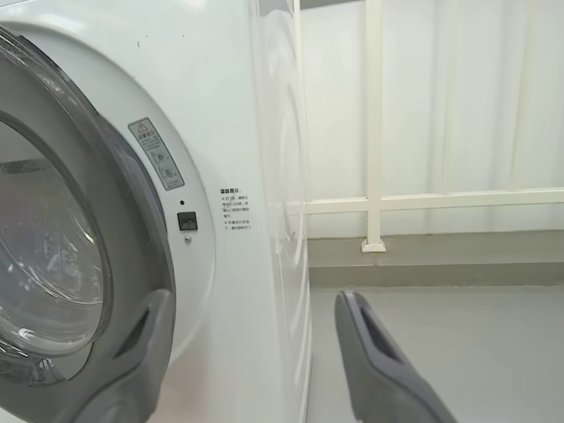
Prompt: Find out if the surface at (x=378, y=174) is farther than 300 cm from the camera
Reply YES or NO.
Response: NO.

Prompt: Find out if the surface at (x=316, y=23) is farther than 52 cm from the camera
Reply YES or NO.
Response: YES.

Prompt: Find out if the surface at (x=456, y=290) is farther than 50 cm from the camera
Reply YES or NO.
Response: YES.

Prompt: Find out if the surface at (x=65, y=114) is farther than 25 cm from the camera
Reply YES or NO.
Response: YES.

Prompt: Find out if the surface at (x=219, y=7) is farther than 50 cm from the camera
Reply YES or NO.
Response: NO.

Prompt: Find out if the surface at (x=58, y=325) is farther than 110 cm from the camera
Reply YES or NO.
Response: NO.

